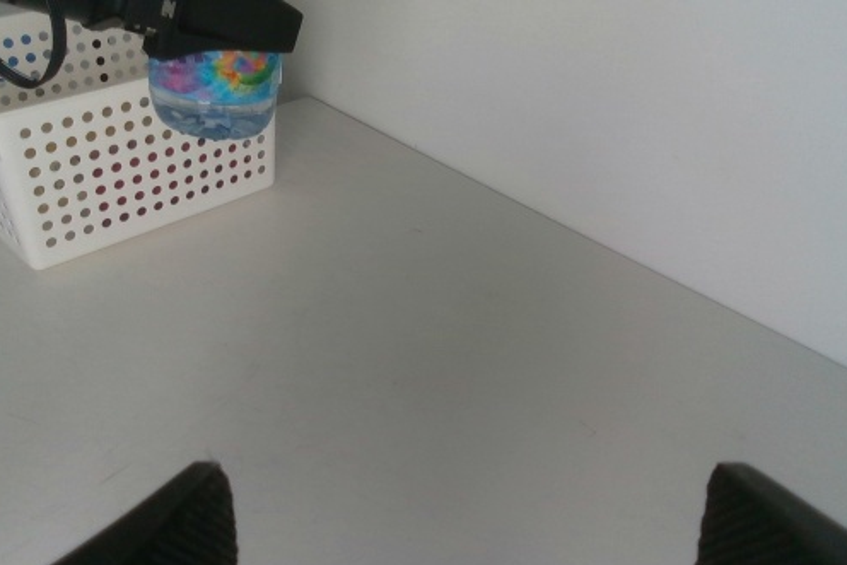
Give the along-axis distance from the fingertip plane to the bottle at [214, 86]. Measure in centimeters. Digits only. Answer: 28.1
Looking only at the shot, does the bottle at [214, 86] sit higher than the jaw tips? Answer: yes
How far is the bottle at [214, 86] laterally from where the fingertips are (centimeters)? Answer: left by 11.1
